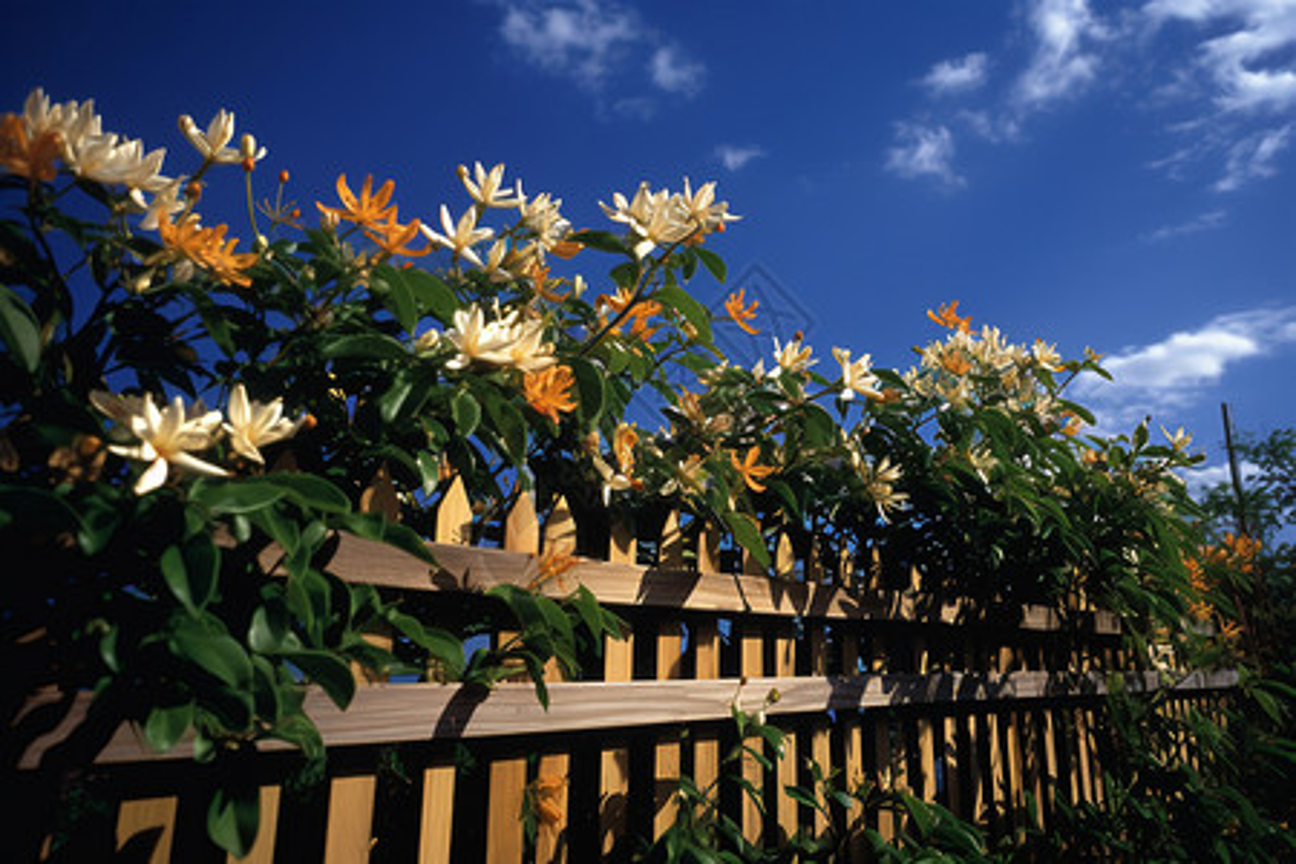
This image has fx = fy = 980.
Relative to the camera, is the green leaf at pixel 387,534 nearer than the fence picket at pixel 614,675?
Yes
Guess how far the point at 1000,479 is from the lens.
2.52 m
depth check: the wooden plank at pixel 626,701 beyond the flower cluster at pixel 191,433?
Yes
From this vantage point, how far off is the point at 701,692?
2.03 m
